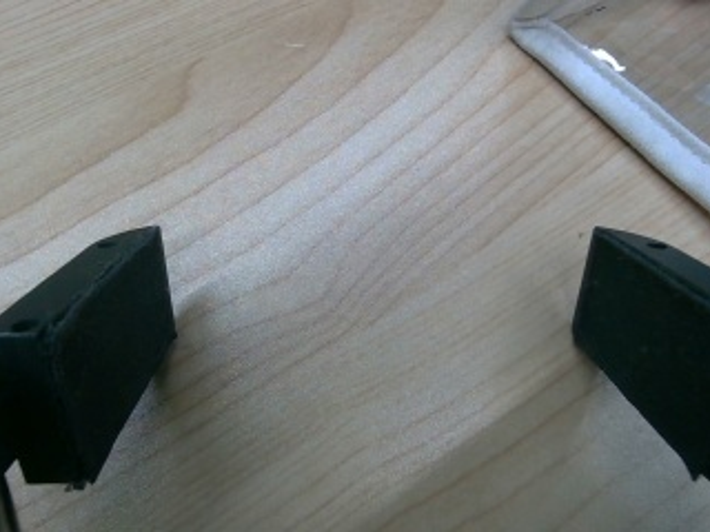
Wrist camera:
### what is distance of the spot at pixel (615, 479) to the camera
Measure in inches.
3.5 in

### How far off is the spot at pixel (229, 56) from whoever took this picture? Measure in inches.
5.1 in

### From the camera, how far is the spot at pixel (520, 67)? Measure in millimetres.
131 mm

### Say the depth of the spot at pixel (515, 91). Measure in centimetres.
12.7 cm

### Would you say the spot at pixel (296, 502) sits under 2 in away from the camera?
no

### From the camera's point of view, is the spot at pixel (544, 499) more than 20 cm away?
no

